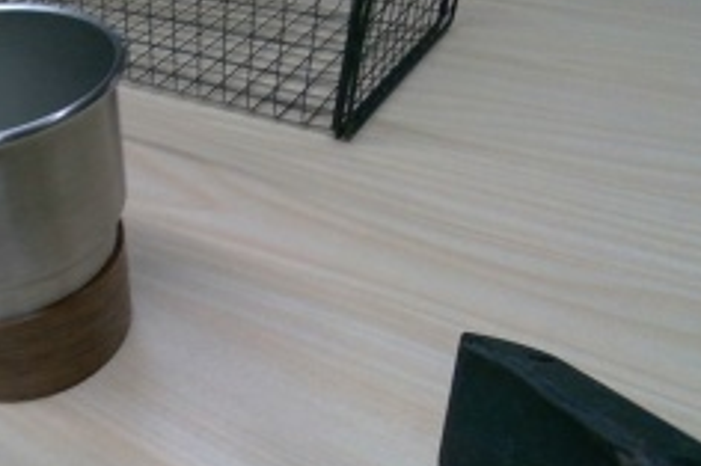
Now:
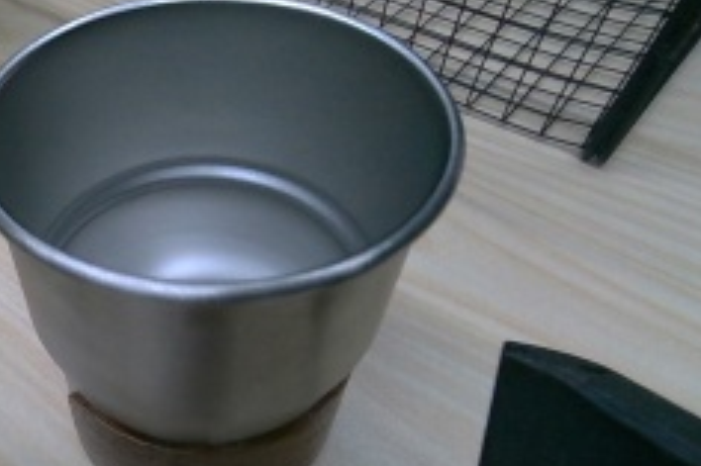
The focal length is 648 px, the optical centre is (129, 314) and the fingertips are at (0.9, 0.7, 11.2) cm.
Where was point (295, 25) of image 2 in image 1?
[34, 23]
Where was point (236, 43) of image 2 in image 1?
[3, 43]
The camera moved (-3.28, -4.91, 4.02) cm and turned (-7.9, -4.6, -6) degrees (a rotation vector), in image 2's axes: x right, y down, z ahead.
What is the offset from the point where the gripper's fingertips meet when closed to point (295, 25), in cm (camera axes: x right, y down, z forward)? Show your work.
Match in image 1: (34, 23)
Lens distortion: small
Corrected for the turn = (34, 23) rotated by (7.9, 4.6, 6) degrees = (119, -96)
Parallax in x = 119 − 295 = -176 px
Pixels from centre = 119 − 129 = -10 px
Depth = (focal length × move right − pixels from centre × move ahead) ÷ parallax = (648 × (-3.28) − (-10) × 4.02) ÷ (-176) = (-2125.44 − (-40.2)) ÷ (-176) = -2085.24 ÷ (-176) = 11.8 cm
Right of the camera = (x − centre x) × depth ÷ focal length = (295 − 129) × 11.8 ÷ 648 = 3.0 cm
Down from the camera = (y − centre y) × depth ÷ focal length = (25 − 314) × 11.8 ÷ 648 = -5.3 cm
Offset = (right, down, depth) − fingertips = (3.0, -5.3, 11.8) − (0.9, 0.7, 11.2) = (2.1, -6.0, 0.6) cm
If I closed now, would that point be between the fingertips? no
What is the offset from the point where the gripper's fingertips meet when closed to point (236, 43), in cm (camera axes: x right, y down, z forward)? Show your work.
Match in image 1: (3, 43)
Lens distortion: small
Corrected for the turn = (3, 43) rotated by (7.9, 4.6, 6) degrees = (85, -75)
Parallax in x = 85 − 236 = -151 px
Pixels from centre = 85 − 129 = -44 px
Depth = (focal length × move right − pixels from centre × move ahead) ÷ parallax = (648 × (-3.28) − (-44) × 4.02) ÷ (-151) = (-2125.44 − (-176.88)) ÷ (-151) = -1948.56 ÷ (-151) = 12.9 cm
Right of the camera = (x − centre x) × depth ÷ focal length = (236 − 129) × 12.9 ÷ 648 = 2.1 cm
Down from the camera = (y − centre y) × depth ÷ focal length = (43 − 314) × 12.9 ÷ 648 = -5.4 cm
Offset = (right, down, depth) − fingertips = (2.1, -5.4, 12.9) − (0.9, 0.7, 11.2) = (1.2, -6.1, 1.7) cm
If I closed now, would that point be between the fingertips? no
